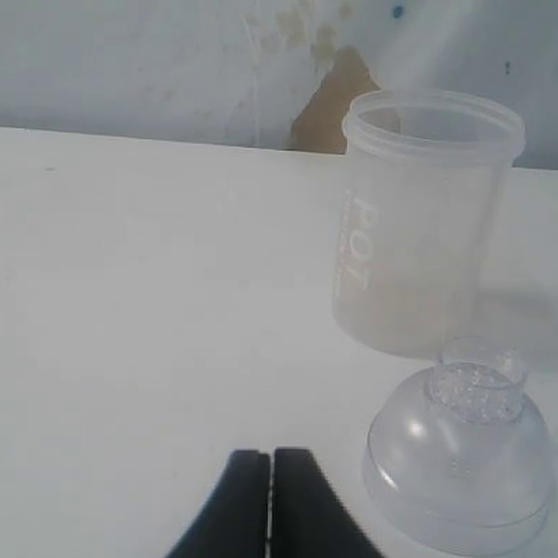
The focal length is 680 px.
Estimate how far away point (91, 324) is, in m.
0.441
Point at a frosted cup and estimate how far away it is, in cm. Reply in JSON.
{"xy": [427, 223], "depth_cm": 37.4}
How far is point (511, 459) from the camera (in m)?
0.301
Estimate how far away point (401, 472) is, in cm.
31.3
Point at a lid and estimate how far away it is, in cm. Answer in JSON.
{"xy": [459, 462], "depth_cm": 29.9}
